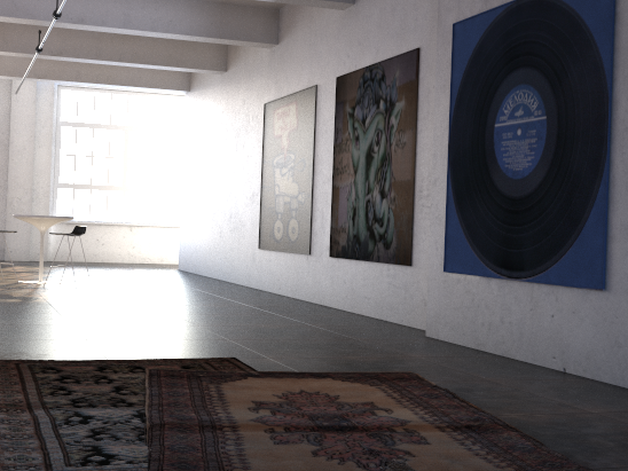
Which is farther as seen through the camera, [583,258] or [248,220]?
[248,220]

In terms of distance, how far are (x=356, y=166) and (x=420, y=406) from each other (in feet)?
20.5

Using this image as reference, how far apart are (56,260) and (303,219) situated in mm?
10334

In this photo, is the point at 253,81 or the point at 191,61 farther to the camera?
the point at 191,61

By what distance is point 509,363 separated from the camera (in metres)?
7.22

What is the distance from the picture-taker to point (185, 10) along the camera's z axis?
13.8 m

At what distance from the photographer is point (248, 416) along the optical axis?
4702 mm

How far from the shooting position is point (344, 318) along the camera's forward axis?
10461mm

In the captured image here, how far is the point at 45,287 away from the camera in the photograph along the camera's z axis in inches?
531

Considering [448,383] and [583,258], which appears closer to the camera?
[448,383]

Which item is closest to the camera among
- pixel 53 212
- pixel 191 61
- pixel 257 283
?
pixel 257 283

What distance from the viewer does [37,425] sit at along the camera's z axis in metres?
4.38

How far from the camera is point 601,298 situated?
21.4 feet

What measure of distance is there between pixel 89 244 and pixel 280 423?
1802 cm

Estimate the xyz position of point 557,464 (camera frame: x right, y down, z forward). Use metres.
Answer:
(0.94, 0.88, 3.90)

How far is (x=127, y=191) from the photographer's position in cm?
2228

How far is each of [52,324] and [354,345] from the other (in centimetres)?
266

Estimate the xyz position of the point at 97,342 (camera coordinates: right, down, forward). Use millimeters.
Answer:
(-1612, 794, 7611)

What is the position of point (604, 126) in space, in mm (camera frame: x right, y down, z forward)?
(1877, -704, 6527)

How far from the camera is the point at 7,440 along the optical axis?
4046 mm

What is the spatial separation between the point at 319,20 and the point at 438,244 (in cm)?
483

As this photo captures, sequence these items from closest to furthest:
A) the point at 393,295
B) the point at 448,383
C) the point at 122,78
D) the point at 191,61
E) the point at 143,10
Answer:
the point at 448,383 < the point at 393,295 < the point at 143,10 < the point at 191,61 < the point at 122,78

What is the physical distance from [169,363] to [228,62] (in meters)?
11.0
